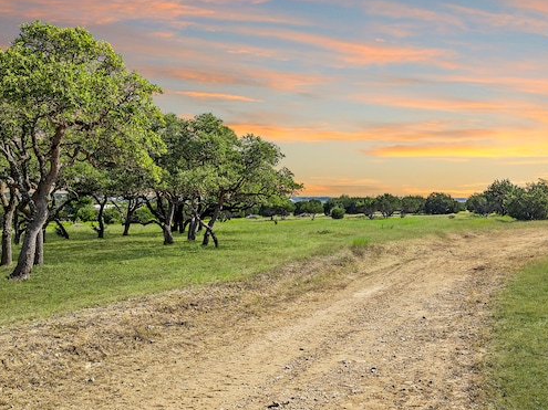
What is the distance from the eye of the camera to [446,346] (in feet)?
47.8

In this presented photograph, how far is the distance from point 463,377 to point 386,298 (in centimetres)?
1074

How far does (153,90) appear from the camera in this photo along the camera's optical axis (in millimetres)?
28226

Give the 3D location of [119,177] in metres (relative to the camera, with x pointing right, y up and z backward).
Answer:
(-14.74, 2.63, -41.54)

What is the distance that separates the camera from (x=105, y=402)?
1176 cm

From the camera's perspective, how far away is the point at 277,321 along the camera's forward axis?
1915cm

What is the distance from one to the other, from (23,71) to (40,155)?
5931 mm

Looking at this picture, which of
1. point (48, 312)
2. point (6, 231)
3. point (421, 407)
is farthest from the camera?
point (6, 231)

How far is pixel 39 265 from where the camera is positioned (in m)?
30.3

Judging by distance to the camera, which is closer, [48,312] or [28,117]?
[48,312]

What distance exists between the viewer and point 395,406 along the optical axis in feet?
34.9

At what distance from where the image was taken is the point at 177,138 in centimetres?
4336

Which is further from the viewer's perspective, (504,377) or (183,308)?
(183,308)

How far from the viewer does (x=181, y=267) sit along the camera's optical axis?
28961mm

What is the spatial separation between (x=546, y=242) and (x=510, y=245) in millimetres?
3900

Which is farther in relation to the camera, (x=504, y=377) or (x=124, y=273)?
(x=124, y=273)

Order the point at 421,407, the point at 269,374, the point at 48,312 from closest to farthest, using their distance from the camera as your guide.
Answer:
the point at 421,407
the point at 269,374
the point at 48,312

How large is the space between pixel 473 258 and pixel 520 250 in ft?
20.6

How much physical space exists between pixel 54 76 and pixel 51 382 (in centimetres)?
1592

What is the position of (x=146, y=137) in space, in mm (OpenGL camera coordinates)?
(-7807, 4149, -26729)

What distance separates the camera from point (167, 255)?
35.7 m

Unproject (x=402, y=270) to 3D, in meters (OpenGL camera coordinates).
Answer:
(9.57, -4.86, -31.27)

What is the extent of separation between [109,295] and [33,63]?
41.5 ft
